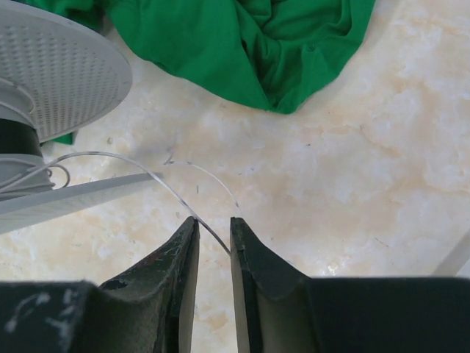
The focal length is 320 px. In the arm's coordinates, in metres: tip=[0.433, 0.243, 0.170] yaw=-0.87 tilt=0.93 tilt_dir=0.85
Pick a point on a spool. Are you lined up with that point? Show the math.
Spool: pixel (23, 66)
Going straight down, the gripper lands at: (249, 208)
Error right in the image ≈ -0.077 m
Error up in the image ≈ 0.067 m
Image right, in the arm's axes = (cos(yaw), sin(yaw)) = (cos(-0.87), sin(-0.87)) = (0.645, -0.764)
Image up, in the arm's axes = (-sin(yaw), cos(yaw)) = (0.764, 0.645)
Move = error right * image right + error up * image up = -0.077 * (0.645, -0.764) + 0.067 * (0.764, 0.645) = (0.002, 0.102) m
Goal = tip + move = (0.433, 0.243) + (0.002, 0.102) = (0.435, 0.345) m
Length of the move = sqrt(0.002^2 + 0.102^2) = 0.102 m
Lined up (within 0.02 m)? 0.102 >= 0.02, so no
